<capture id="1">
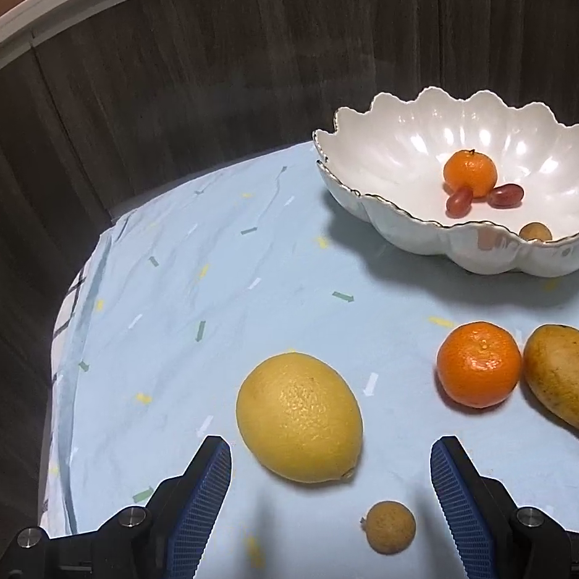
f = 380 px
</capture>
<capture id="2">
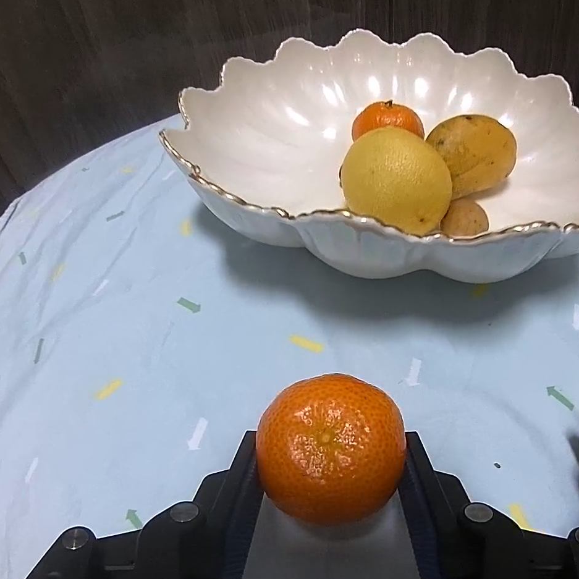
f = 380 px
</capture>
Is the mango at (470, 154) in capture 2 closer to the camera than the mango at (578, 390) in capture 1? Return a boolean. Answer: False
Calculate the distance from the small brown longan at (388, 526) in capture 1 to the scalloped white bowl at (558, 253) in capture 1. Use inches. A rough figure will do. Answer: 7 in.
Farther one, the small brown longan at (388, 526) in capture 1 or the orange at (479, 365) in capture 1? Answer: The orange.
